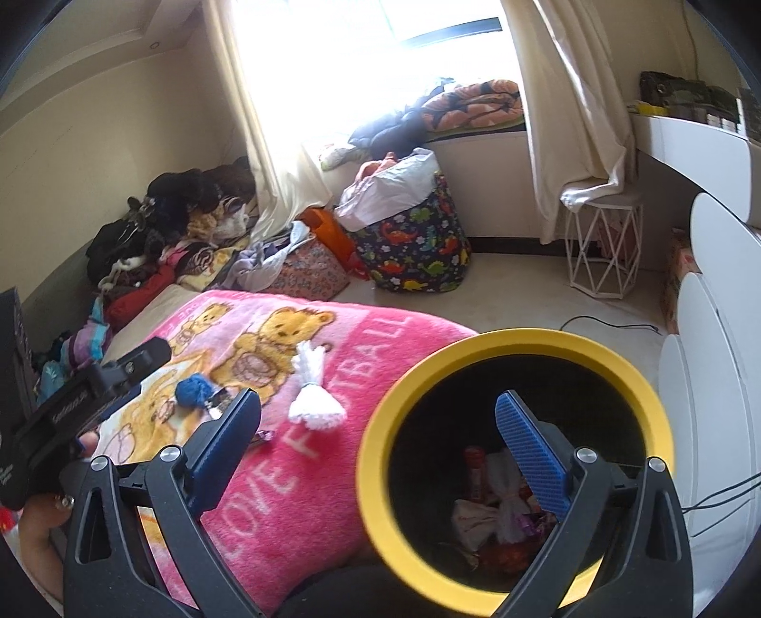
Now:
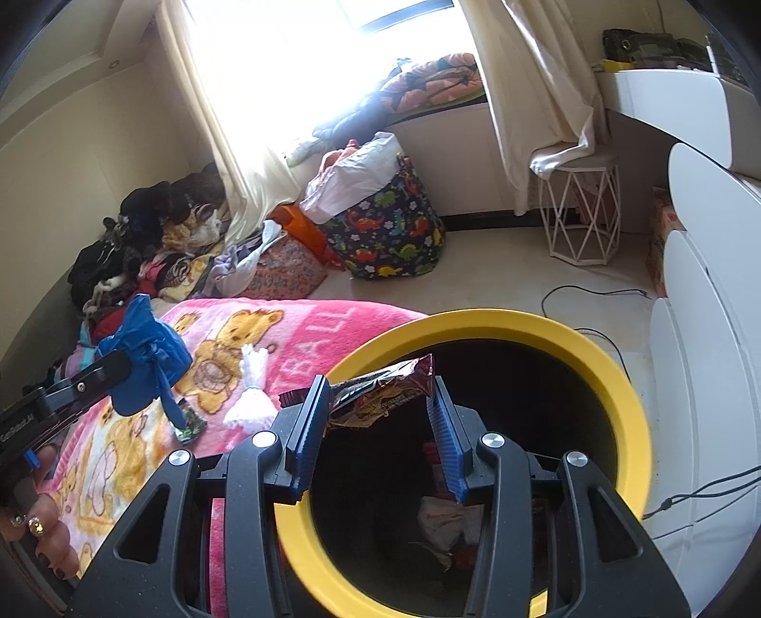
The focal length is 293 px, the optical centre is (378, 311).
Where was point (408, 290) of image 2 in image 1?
[431, 305]
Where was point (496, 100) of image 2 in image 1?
[535, 130]
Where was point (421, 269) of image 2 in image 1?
[445, 286]
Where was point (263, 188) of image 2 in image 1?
[295, 189]
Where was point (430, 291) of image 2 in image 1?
[452, 309]
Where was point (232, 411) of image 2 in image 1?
[295, 406]
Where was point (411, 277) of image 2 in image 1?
[435, 293]
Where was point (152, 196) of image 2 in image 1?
[182, 182]
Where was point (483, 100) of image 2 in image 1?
[521, 128]
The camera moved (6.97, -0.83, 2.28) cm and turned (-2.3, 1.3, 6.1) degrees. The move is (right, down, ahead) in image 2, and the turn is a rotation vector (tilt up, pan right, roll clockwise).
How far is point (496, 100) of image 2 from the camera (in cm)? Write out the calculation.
Match in image 1: (535, 130)
Lens distortion: too large to triangulate
Depth: about 79.7 cm
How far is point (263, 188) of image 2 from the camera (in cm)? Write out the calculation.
Match in image 1: (295, 189)
Lens distortion: too large to triangulate
Depth: about 160.5 cm
